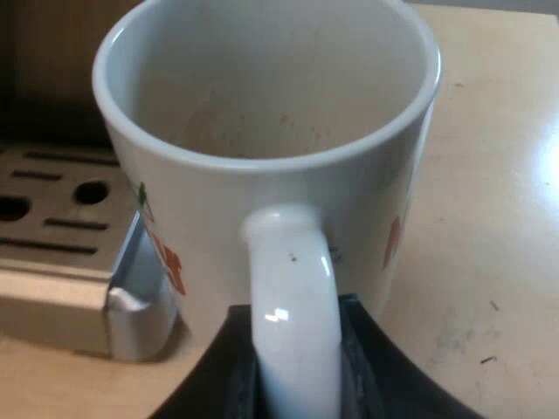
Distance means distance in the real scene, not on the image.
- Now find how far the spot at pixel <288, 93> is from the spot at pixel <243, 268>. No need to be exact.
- 7 centimetres
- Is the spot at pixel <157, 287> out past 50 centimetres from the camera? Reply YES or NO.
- NO
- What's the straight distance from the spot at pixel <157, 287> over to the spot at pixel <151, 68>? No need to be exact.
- 14 centimetres
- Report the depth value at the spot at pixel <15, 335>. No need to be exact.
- 28 centimetres
